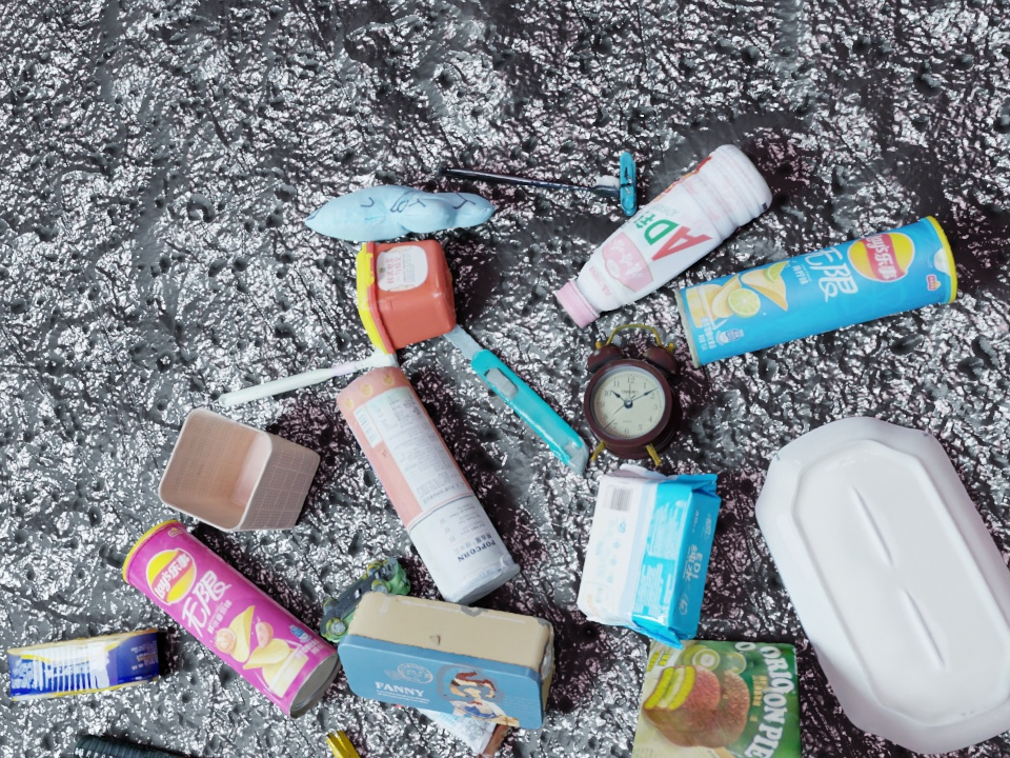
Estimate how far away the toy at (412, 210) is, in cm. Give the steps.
Opposite edges: (306, 225), (483, 197)
Real span ~ 16.6 cm
Span in pixels = sqrt((483 - 306)**2 + (225 - 197)**2) = 179 px
Focal length ~ 970 px
Depth = focal length * real span / span in pixels = 970 * 16.6 / 179 = 90.0 cm
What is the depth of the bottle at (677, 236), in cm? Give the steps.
Opposite edges: (570, 314), (755, 167)
Real span ~ 20.6 cm
Span in pixels = sqrt((755 - 570)**2 + (314 - 167)**2) = 236 px
Depth = focal length * real span / span in pixels = 970 * 20.6 / 236 = 84.7 cm
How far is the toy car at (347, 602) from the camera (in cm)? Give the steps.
Opposite edges: (319, 630), (405, 570)
Real span ~ 9.3 cm
Span in pixels = sqrt((405 - 319)**2 + (630 - 570)**2) = 105 px
Depth = focal length * real span / span in pixels = 970 * 9.3 / 105 = 85.9 cm
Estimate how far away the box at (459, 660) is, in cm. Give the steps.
Opposite edges: (341, 638), (551, 676)
Real span ~ 17.6 cm
Span in pixels = sqrt((551 - 341)**2 + (676 - 638)**2) = 213 px
Depth = focal length * real span / span in pixels = 970 * 17.6 / 213 = 80.2 cm
